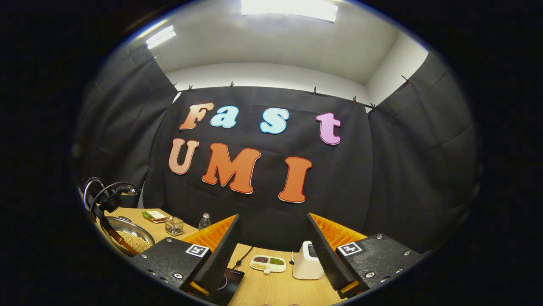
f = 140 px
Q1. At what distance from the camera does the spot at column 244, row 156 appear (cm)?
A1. 79.7

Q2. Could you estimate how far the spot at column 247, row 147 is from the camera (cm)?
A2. 80.7

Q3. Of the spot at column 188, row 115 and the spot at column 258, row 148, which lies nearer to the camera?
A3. spot at column 258, row 148

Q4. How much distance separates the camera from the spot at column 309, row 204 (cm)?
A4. 71.9

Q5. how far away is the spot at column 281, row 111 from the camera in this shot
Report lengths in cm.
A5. 83.5

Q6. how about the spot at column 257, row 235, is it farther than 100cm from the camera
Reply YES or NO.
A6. NO

